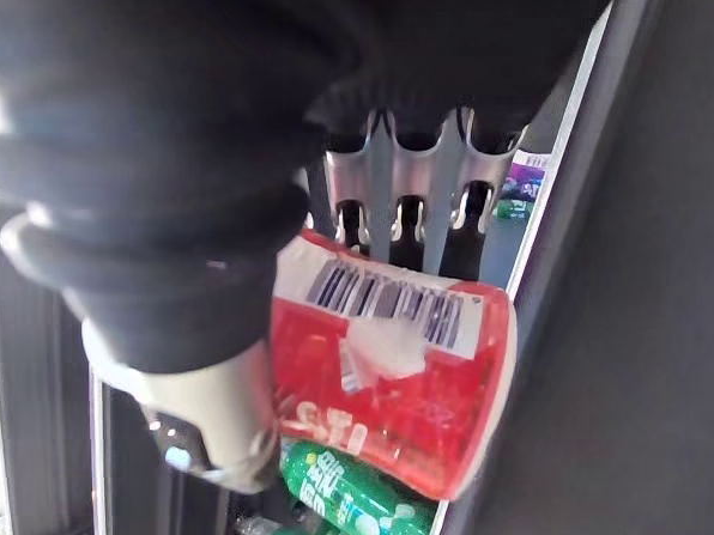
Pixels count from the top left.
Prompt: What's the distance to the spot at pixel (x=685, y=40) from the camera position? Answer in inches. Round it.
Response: Looks like 7 in.

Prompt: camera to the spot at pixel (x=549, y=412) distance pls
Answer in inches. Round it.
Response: It's roughly 8 in from the lens.

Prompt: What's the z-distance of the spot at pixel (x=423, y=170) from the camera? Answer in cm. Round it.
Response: Somewhere near 13 cm.

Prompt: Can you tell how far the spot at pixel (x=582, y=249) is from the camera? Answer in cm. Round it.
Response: 19 cm or so.

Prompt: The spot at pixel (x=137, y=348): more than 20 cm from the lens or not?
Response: No.

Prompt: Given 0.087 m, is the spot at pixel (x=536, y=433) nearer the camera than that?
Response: No.

